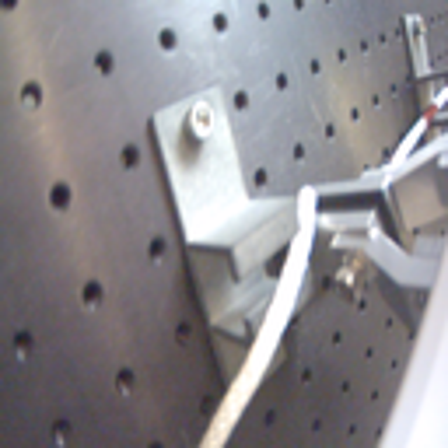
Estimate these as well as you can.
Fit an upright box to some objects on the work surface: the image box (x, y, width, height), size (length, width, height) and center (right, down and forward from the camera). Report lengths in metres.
1. silver metal bracket: [154, 88, 144, 294]; [0.074, 0.029, 0.027]; [0.005, 0.003, 0.120] m

